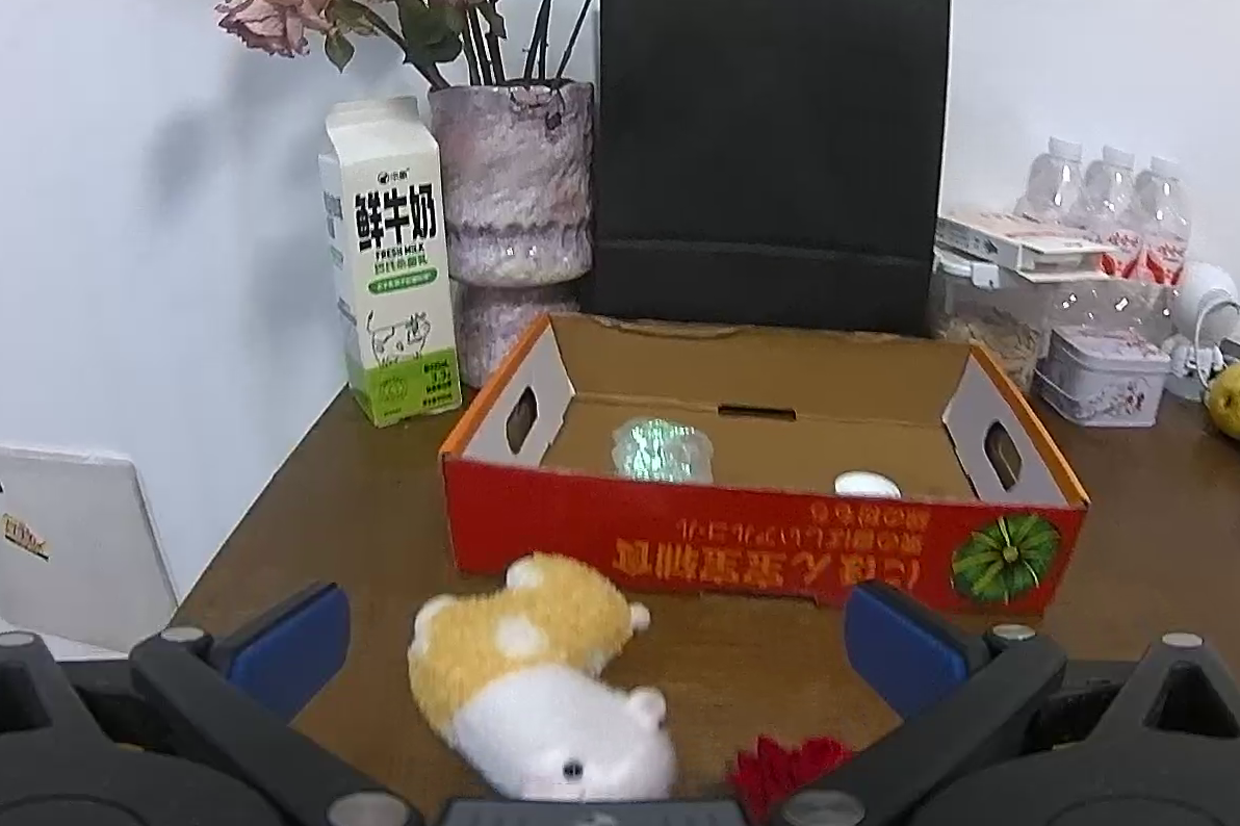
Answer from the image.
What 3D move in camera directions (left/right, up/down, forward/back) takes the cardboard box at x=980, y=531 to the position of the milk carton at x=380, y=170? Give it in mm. 330 millimetres to the left, 217 millimetres up, 154 millimetres forward.
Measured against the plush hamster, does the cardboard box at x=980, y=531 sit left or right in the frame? Right.
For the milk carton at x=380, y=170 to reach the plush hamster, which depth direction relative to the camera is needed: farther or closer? Closer.
